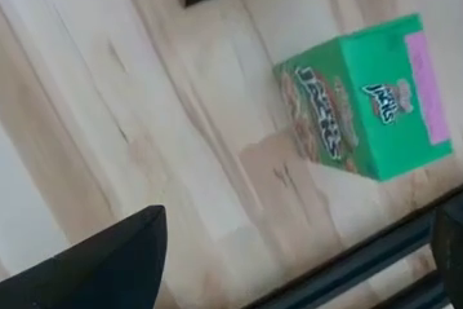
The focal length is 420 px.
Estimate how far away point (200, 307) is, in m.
0.311
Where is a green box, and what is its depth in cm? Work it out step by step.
Location: (369, 100)
Opposite edges: (344, 35), (389, 180)
Apparent span = sqrt((389 - 344)^2 + (180 - 35)^2) = 152 px
Physical span: about 7.2 cm
Depth = focal length * physical span / apparent span = 420 * 7.2 / 152 = 19.9 cm
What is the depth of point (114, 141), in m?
0.288
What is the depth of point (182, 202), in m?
0.302
